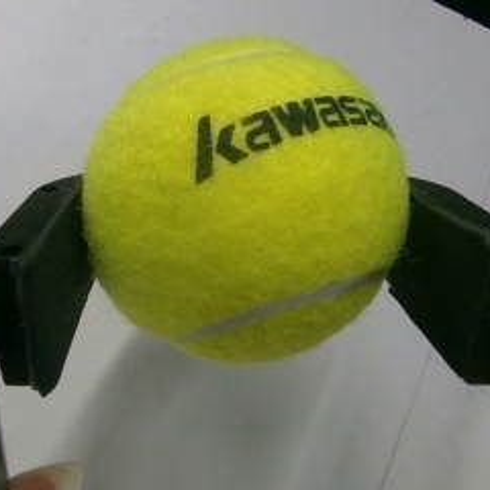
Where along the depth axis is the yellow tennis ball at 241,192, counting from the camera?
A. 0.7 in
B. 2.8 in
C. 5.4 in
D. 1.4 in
B
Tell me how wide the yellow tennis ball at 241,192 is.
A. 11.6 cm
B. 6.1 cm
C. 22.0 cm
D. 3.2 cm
B
